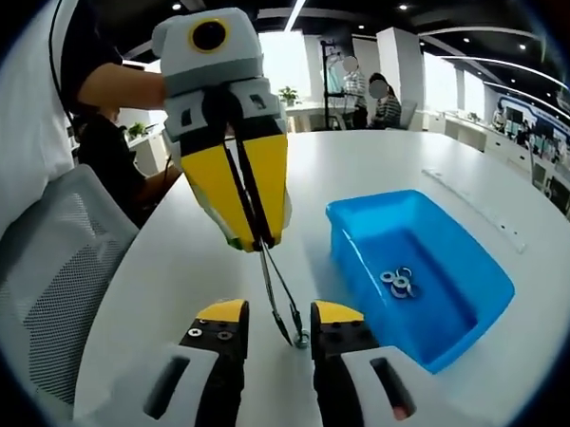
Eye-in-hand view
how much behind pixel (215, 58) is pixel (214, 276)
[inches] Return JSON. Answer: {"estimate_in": 3.4}
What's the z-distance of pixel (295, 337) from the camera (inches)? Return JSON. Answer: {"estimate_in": 5.1}
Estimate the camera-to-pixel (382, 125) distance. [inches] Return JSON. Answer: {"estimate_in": 70.3}
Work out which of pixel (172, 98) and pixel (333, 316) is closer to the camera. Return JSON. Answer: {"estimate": "pixel (333, 316)"}
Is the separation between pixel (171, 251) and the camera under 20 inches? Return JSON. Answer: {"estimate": true}
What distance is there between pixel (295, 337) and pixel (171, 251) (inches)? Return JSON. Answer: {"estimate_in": 7.2}
